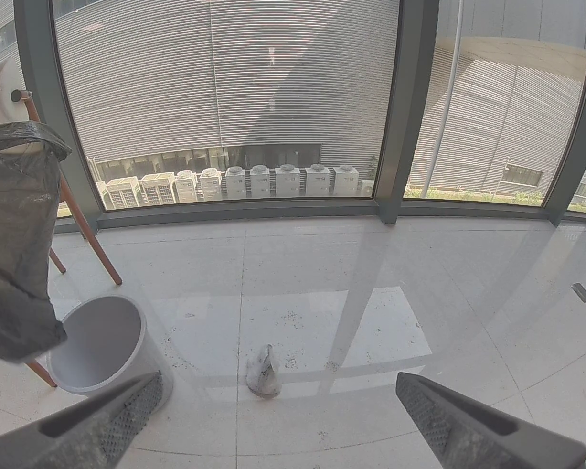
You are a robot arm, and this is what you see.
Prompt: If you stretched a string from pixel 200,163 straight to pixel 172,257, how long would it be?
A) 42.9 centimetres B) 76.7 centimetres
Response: A

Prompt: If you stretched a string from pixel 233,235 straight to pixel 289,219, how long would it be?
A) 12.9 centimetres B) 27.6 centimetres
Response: B

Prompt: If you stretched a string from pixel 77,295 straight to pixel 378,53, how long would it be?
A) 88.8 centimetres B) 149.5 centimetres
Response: B

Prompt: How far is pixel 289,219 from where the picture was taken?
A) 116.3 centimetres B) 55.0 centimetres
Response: A

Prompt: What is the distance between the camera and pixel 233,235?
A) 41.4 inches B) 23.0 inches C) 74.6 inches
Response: A

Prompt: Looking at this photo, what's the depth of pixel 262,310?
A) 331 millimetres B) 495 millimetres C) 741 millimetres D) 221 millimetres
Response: C

